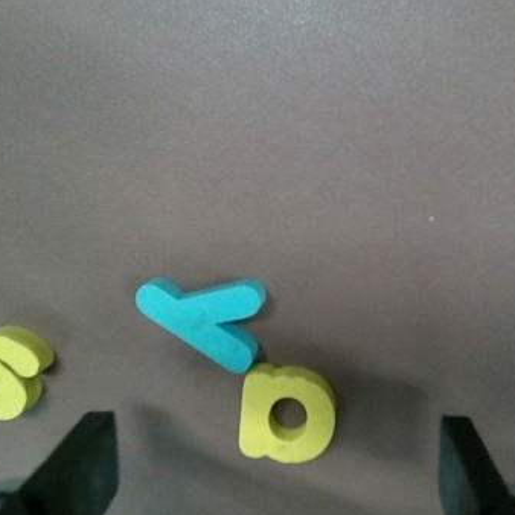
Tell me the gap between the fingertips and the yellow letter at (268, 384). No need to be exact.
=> roughly 2 cm
